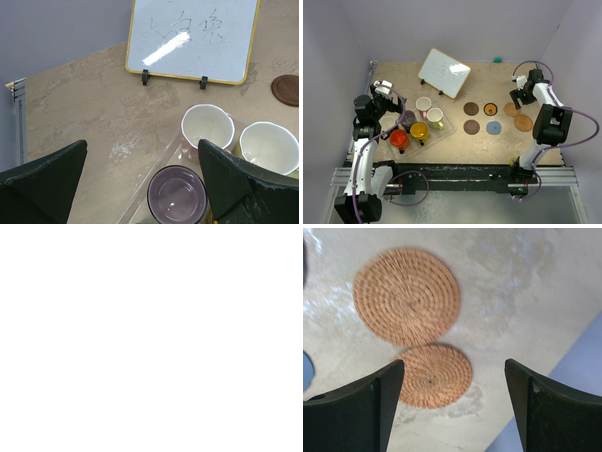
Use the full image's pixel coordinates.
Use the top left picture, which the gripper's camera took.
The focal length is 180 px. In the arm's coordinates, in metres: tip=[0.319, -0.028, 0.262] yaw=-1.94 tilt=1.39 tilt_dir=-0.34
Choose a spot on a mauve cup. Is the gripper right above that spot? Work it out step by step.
Mauve cup: pixel (177, 196)
Going straight down, the gripper lands at: (161, 184)
Gap right in the picture ≈ 0.025 m
Gap up in the picture ≈ -0.016 m
Picture right, in the arm's axes = (cos(yaw), sin(yaw)) = (cos(-1.94), sin(-1.94)) = (-0.361, -0.933)
Picture up, in the arm's axes = (-sin(yaw), cos(yaw)) = (0.933, -0.361)
Move = gap right × picture right + gap up × picture up = 0.025 × (-0.361, -0.933) + (-0.016) × (0.933, -0.361) = (-0.024, -0.018) m
Target = tip + move = (0.319, -0.028) + (-0.024, -0.018) = (0.295, -0.046) m
Length of the move = √((-0.024)² + (-0.018)²) = 0.030 m
Lined up (within 0.02 m)? 0.030 ≥ 0.02, so no
